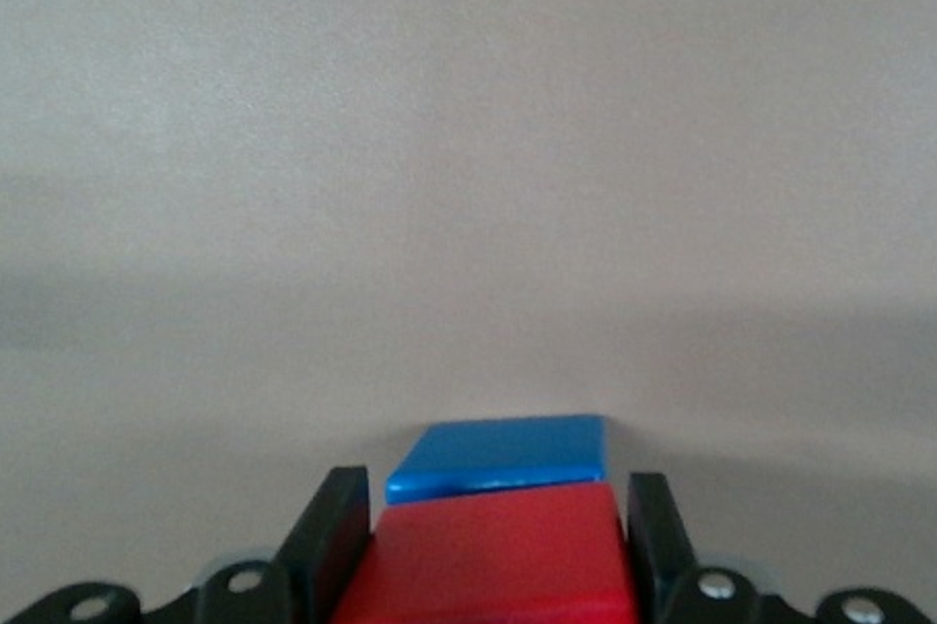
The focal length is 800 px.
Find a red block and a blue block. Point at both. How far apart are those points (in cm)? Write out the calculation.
Red block: pixel (484, 604), depth ≈ 12.3 cm
Blue block: pixel (503, 458), depth ≈ 19.0 cm
Gap in the image plane ≈ 0.4 cm
Depth gap = 19.0 - 12.3 = 6.7 cm
Straight-line distance = sqrt(gap in the image plane^2 + depth gap^2) = sqrt(0.4^2 + 6.7^2) = 6.7 cm
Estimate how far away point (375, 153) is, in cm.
22.7
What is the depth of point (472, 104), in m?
0.225
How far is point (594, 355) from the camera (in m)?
0.224
